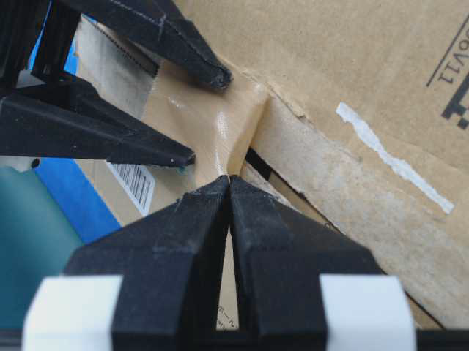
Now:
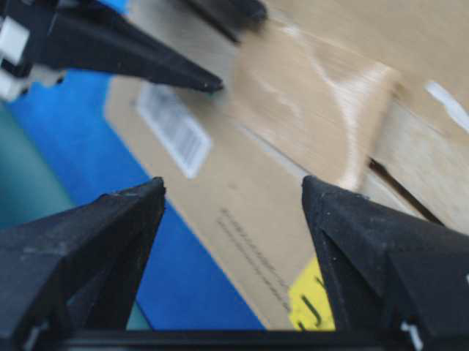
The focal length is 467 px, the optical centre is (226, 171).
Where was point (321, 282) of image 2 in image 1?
hidden
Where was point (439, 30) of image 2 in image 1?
[337, 47]
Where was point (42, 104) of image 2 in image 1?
hidden
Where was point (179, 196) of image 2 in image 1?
hidden
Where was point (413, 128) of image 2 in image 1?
[327, 153]
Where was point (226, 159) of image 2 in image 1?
[172, 198]
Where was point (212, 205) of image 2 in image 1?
hidden
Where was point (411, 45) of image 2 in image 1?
[314, 66]
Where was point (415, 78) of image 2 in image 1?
[322, 100]
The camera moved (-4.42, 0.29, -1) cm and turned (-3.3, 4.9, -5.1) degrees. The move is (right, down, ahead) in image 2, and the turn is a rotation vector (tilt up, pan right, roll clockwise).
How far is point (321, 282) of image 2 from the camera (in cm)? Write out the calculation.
Same point in image 1: hidden, so can't triangulate
Depth by eye ≈ 19.4 cm
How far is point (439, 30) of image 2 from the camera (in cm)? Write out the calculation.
Same point in image 1: (337, 47)
Lens distortion: small
Corrected for the turn = (337, 47) rotated by (3.3, -4.9, 5.1) degrees = (309, 29)
Disparity in x = 309 - 439 = -130 px
Pixels from centre = 309 - 226 = 83 px
Depth = (focal length · move right - pixels from centre · move ahead) / disparity = (467 · (-4.42) - 83 · (-1)) / (-130) = (-2064.14 - (-83)) / (-130) = -1981.14 / (-130) = 15.2 cm
